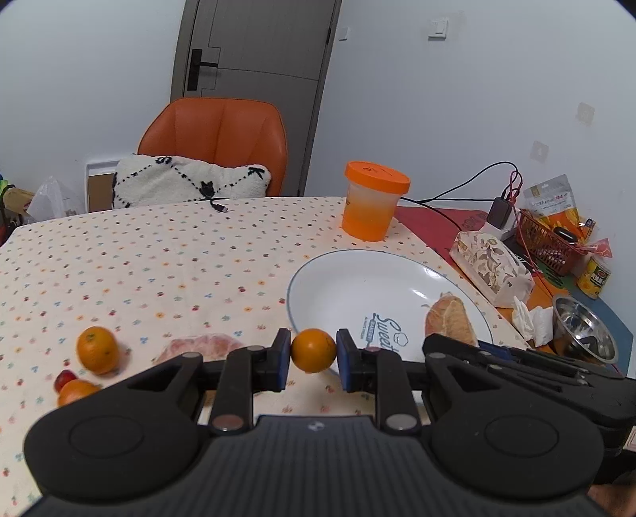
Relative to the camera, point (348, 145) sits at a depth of 1447 millimetres.
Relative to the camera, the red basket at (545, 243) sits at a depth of 561 millimetres.
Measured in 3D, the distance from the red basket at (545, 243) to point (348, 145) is 1124 millimetres.
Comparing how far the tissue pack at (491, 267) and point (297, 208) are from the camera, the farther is point (297, 208).
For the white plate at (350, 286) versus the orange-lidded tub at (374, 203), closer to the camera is the white plate.
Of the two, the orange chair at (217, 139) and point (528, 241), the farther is the orange chair at (217, 139).
